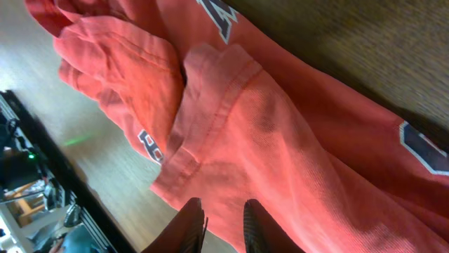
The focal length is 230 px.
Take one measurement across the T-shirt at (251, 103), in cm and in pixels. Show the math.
Actual span ≈ 11.3 cm
Edge pixels: (191, 197), (285, 51)
Apparent span = √((285 − 191)² + (197 − 51)²) = 174 px
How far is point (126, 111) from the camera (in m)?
0.235
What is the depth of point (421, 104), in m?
0.111
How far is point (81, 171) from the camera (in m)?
0.412
